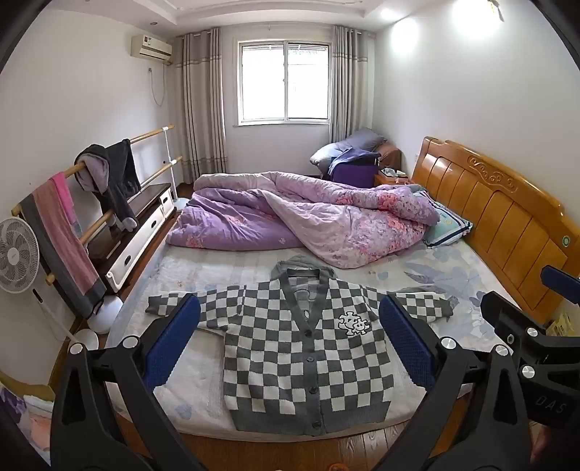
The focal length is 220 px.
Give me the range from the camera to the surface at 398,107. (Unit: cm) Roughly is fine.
The depth is 167 cm.
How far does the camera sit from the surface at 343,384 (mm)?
About 417 mm.
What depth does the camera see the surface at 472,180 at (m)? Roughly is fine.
0.86 m.
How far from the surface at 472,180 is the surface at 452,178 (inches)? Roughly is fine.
Close to 6 in.
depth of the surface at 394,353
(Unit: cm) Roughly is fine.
That's 51 cm.
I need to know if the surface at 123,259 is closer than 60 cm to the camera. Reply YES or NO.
NO
